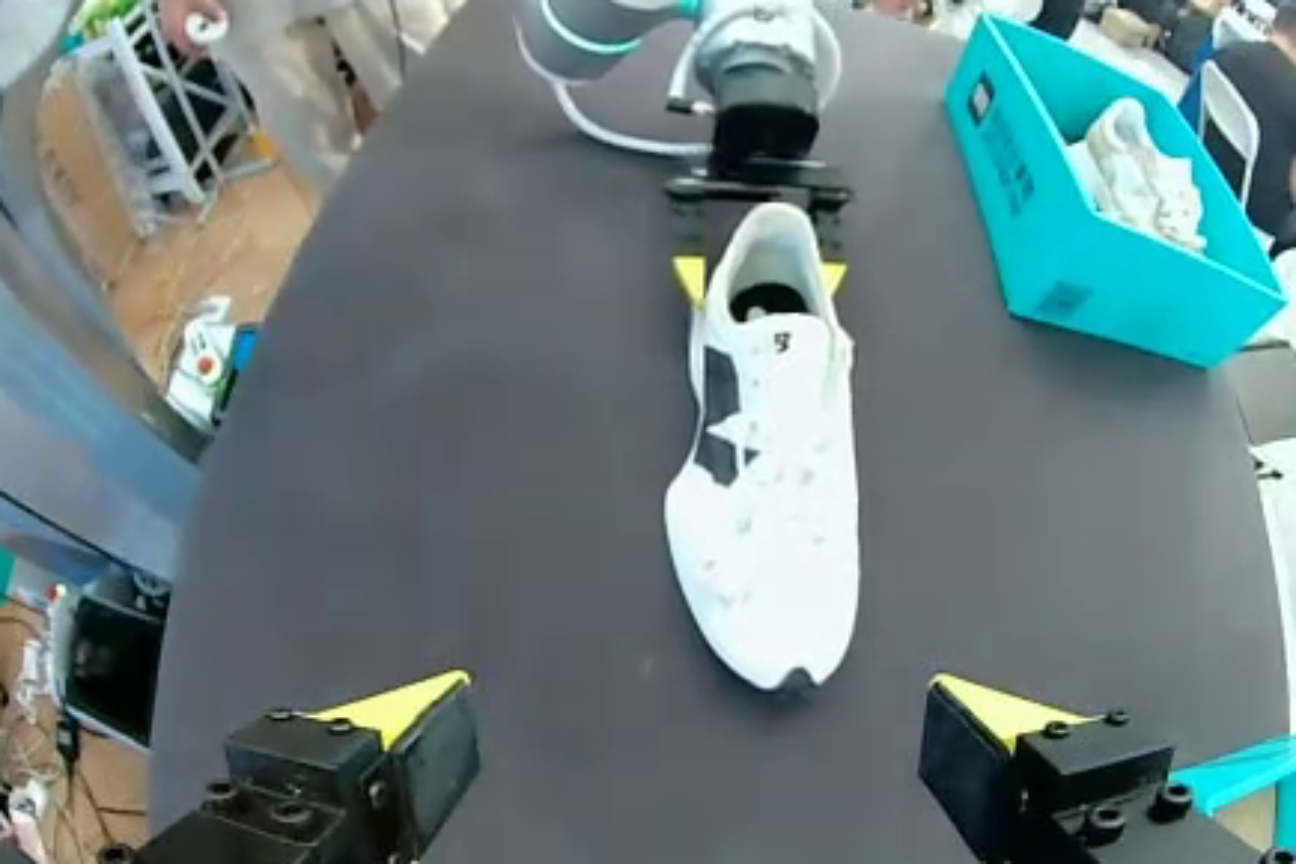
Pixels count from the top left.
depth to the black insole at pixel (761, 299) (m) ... 0.421
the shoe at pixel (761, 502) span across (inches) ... 3.7
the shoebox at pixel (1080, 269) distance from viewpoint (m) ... 0.442
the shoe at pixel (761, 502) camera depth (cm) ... 33.2
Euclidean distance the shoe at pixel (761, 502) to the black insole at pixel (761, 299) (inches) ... 6.3
